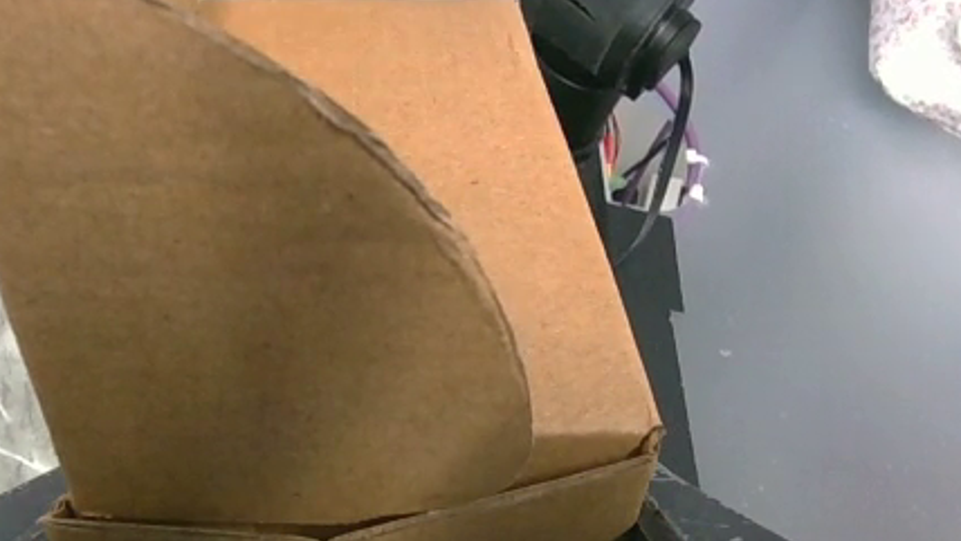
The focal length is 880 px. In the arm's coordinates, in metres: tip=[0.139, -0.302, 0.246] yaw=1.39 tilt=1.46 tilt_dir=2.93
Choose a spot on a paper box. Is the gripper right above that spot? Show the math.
Paper box: at (297, 257)
Spot straight below the gripper: (386, 422)
Error right in the picture ~ -0.022 m
Error up in the picture ~ -0.026 m (measured in the arm's xy plane; from this camera angle, the point appears above the landing spot)
Picture right, in the arm's axes = (cos(yaw), sin(yaw)) = (cos(1.39), sin(1.39)) = (0.180, 0.984)
Picture up, in the arm's axes = (-sin(yaw), cos(yaw)) = (-0.984, 0.180)
Move = error right * picture right + error up * picture up = -0.022 * (0.180, 0.984) + (-0.026) * (-0.984, 0.180) = (0.022, -0.026) m
Goal = tip + move = (0.139, -0.302) + (0.022, -0.026) = (0.161, -0.328) m
Distance to move = sqrt(0.022**2 + (-0.026)**2) = 0.034 m
Lined up (within 0.02 m)? 0.034 >= 0.02, so no
